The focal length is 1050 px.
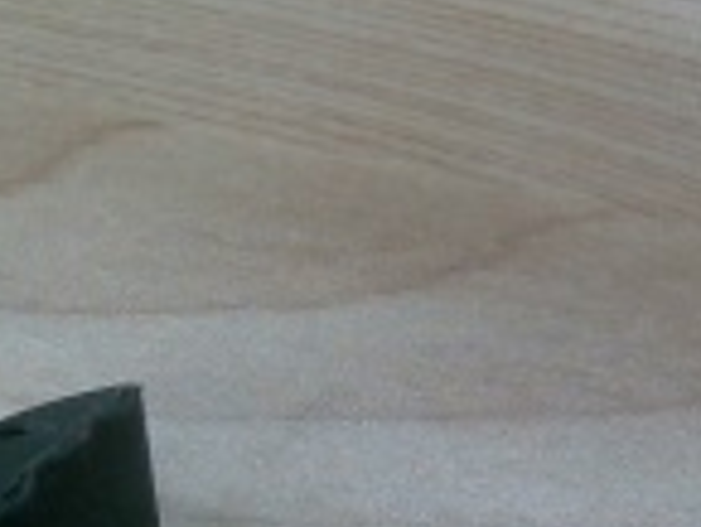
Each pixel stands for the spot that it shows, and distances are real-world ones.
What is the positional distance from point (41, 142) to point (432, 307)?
5.2 centimetres

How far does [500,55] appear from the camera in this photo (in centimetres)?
12.8

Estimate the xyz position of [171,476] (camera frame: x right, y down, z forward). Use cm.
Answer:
(-1.7, 2.1, 10.7)

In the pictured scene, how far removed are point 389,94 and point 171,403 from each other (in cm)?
4.4

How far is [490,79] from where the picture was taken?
127 millimetres

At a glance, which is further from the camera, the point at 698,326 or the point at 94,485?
the point at 698,326

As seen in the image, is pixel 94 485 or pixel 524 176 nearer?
pixel 94 485

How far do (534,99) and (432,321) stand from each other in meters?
0.031

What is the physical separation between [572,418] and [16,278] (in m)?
0.062

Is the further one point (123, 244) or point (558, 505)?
point (123, 244)

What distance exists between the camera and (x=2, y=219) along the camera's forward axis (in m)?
0.128

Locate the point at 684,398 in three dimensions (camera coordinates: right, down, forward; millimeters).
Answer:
(33, 13, 101)

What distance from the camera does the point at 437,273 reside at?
0.114 metres

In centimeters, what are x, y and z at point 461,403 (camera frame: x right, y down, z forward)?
(1.1, 1.4, 10.5)

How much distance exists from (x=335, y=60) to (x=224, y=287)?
3.3 cm

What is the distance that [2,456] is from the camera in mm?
77

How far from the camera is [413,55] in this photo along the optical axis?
0.429 feet

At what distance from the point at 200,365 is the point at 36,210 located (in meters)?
0.029

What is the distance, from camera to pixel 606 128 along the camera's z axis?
4.73 inches

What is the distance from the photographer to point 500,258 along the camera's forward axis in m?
0.113

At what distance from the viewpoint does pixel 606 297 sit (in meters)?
0.108
